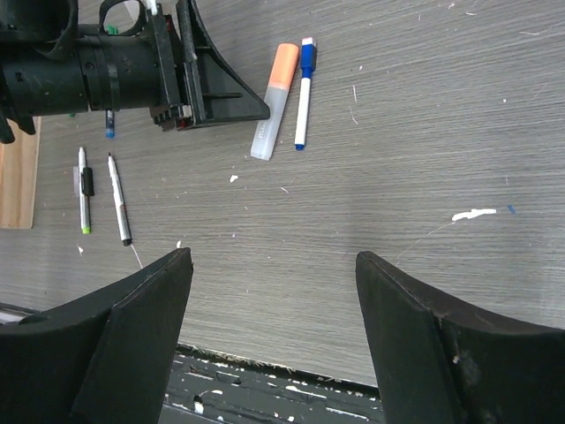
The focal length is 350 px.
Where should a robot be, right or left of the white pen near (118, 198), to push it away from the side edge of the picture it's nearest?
left
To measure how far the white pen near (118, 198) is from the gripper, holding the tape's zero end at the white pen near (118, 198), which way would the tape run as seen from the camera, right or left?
right
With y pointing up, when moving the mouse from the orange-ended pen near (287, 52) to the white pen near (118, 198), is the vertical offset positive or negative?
negative
